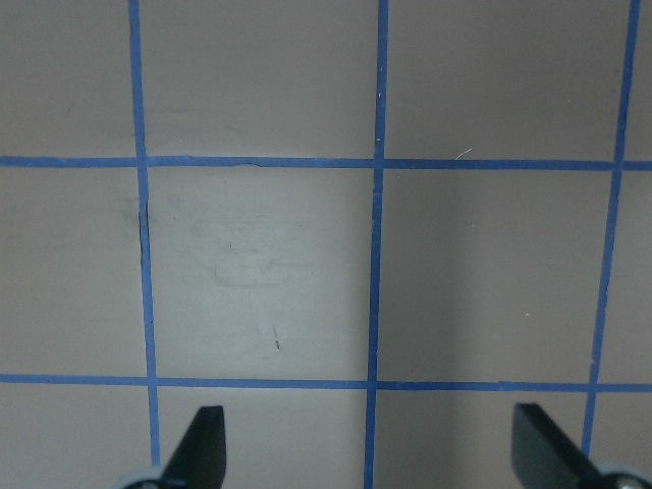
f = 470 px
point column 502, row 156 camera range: 477 millimetres.
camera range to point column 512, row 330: 506 millimetres.
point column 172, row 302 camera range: 505 millimetres.
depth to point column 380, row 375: 516 millimetres.
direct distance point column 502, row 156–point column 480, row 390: 254 millimetres.
